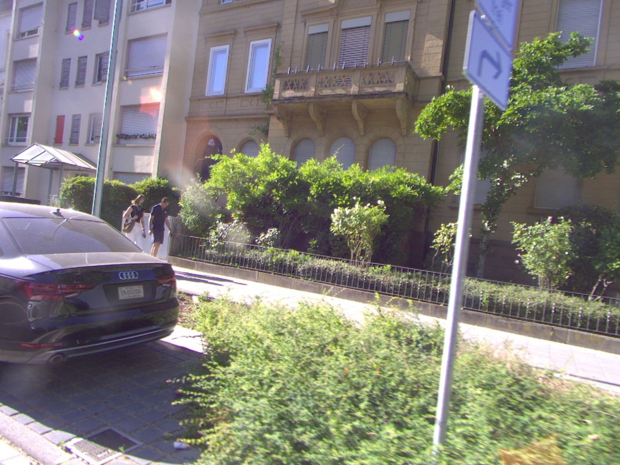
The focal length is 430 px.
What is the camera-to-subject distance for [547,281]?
29.7ft

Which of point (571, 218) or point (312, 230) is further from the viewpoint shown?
point (312, 230)

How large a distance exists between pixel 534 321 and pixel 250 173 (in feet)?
27.5

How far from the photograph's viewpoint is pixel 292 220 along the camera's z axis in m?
12.7

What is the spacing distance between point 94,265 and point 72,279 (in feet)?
0.93

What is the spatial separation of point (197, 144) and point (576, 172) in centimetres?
1343

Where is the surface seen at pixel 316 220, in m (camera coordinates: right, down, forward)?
(0.16, -0.32, 11.96)

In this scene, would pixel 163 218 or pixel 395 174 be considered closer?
pixel 163 218

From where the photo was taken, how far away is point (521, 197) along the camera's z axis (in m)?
11.9

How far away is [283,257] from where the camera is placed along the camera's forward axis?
10.4 m

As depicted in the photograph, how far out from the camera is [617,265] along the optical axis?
8.70 m

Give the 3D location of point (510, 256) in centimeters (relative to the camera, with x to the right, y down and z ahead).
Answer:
(538, 64, 1185)

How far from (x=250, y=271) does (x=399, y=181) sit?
423cm

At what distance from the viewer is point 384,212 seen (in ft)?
36.3

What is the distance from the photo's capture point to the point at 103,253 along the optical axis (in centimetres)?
398

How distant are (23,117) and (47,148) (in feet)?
17.5

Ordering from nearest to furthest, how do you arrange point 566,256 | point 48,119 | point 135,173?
1. point 566,256
2. point 135,173
3. point 48,119

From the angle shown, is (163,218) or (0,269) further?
(163,218)

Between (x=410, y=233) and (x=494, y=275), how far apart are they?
263cm

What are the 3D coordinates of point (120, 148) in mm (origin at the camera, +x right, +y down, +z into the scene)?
(-8227, -3511, 18368)

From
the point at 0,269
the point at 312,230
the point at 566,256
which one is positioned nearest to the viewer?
the point at 0,269

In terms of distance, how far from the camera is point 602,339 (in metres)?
7.07

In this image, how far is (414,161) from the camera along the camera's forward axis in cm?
1284
